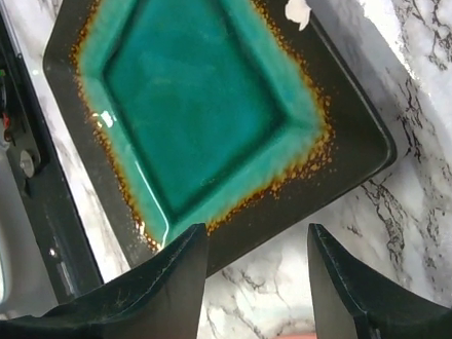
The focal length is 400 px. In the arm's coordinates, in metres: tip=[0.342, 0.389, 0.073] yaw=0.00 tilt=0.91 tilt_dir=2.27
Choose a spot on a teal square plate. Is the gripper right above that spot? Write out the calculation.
Teal square plate: at (214, 109)
Going straight down, the gripper lands at: (303, 214)
Error right in the picture ≈ -0.068 m
Error up in the picture ≈ 0.041 m
Picture right, in the arm's axes = (cos(yaw), sin(yaw)) = (cos(0.00), sin(0.00)) = (1.000, 0.000)
Picture up, in the arm's axes = (-sin(yaw), cos(yaw)) = (0.000, 1.000)
Move = error right × picture right + error up × picture up = -0.068 × (1.000, 0.000) + 0.041 × (0.000, 1.000) = (-0.068, 0.041) m
Goal = tip + move = (0.342, 0.389) + (-0.068, 0.041) = (0.274, 0.430) m
Length of the move = √((-0.068)² + 0.041²) = 0.079 m
Lined up (within 0.02 m)? 0.079 ≥ 0.02, so no
